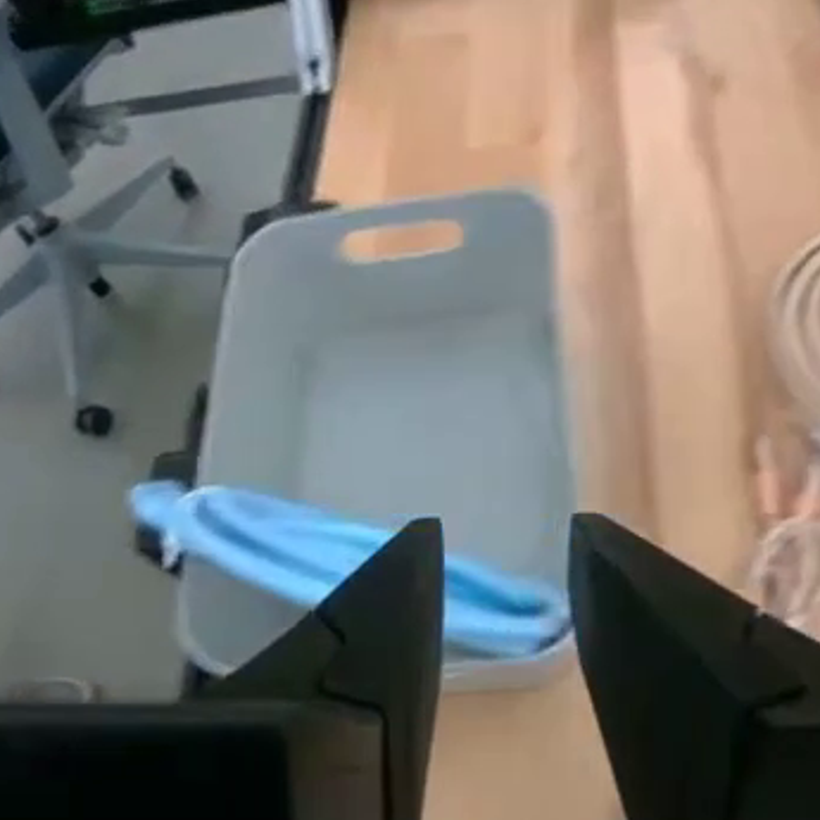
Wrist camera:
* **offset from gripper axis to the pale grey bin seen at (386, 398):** left 3.3 cm and down 7.1 cm
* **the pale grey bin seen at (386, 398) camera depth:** 37.9 cm
